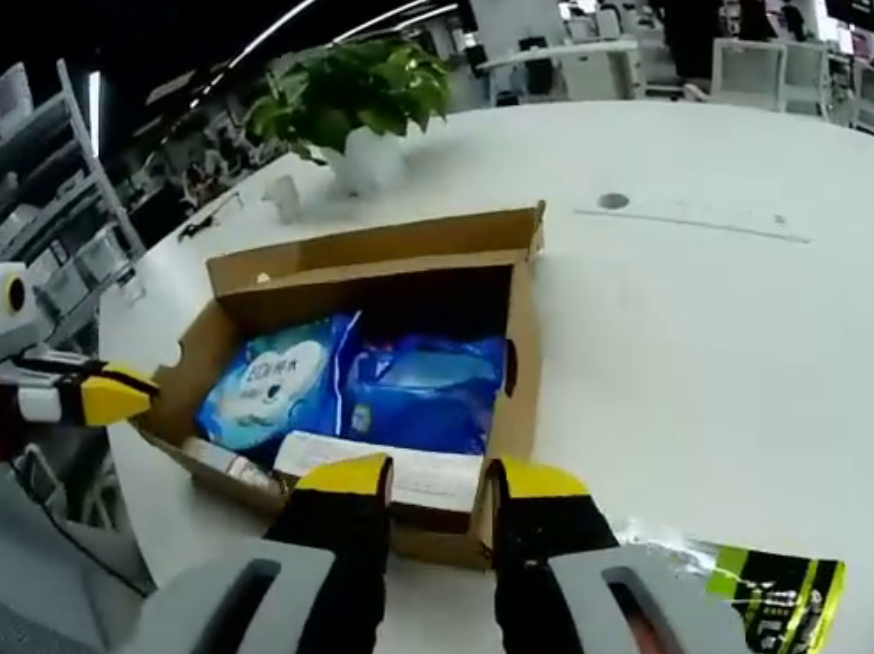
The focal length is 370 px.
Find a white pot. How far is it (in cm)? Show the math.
Position in the image: (373, 162)
Opposite edges: (336, 178), (400, 144)
Size in the image = sqrt((400 - 336)^2 + (178 - 144)^2) = 72 px
Physical size: about 13.9 cm
Depth = focal length * physical size / size in the image = 370 * 13.9 / 72 = 71.4 cm
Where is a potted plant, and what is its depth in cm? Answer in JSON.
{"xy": [345, 104], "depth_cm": 54.1}
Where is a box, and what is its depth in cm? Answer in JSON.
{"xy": [451, 276], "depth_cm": 22.9}
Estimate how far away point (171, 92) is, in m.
4.14
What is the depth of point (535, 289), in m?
0.33
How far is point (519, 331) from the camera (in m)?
0.18
